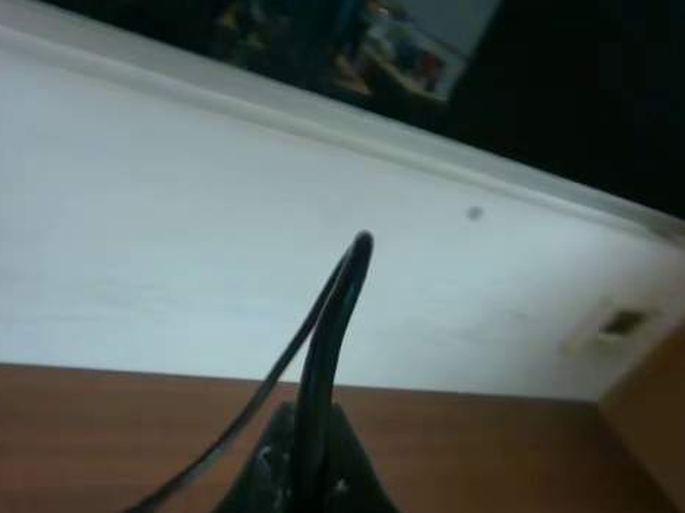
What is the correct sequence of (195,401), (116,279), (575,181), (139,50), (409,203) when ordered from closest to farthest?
1. (139,50)
2. (116,279)
3. (409,203)
4. (195,401)
5. (575,181)

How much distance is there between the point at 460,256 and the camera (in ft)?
2.06

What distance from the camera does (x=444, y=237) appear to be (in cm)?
59.9

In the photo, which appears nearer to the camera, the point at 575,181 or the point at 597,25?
the point at 597,25

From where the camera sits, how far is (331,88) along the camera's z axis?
1.740 feet

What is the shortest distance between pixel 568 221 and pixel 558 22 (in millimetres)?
245

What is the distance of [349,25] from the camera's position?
19.77 inches

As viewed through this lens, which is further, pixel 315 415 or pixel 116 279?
pixel 116 279

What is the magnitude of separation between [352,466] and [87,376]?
591 mm

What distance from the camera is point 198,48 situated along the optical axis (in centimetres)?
46.7

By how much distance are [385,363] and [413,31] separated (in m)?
0.46

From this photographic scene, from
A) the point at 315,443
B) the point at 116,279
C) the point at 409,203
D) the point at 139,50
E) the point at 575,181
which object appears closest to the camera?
the point at 315,443

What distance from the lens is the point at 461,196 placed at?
1.861 feet

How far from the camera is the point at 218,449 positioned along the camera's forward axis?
55.5cm

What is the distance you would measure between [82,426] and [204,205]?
0.28 m

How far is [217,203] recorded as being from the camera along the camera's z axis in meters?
0.48

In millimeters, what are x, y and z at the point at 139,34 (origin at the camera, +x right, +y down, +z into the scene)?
(-190, -208, 434)

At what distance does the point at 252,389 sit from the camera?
0.65m

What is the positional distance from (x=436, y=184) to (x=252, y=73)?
235mm

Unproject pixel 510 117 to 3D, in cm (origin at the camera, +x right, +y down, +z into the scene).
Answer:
(21.2, -17.7, 61.6)

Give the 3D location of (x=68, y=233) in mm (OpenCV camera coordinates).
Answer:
(-270, -23, 452)

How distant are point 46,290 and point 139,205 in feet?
0.47

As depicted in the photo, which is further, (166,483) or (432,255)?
(432,255)
